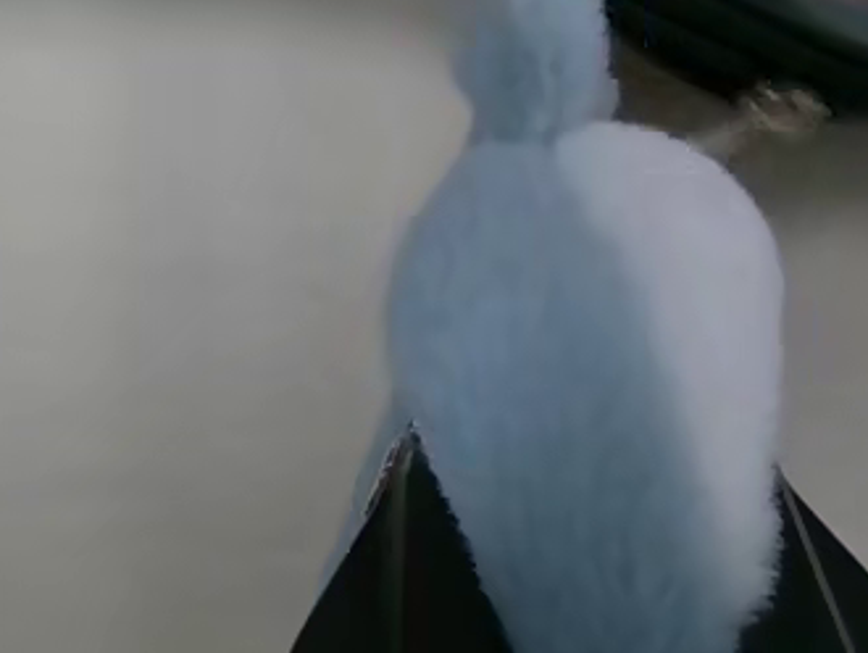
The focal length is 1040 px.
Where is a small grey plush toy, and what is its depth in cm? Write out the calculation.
Position in the image: (585, 301)
Edges: (426, 453), (774, 459)
Size in pixels = √((774 − 426)² + (459 − 453)²) = 348 px
Physical size ≈ 2.3 cm
Depth = focal length × physical size / size in pixels = 1040 × 2.3 / 348 = 6.9 cm
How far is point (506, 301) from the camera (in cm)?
6.9
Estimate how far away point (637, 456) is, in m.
0.063
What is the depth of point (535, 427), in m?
0.065
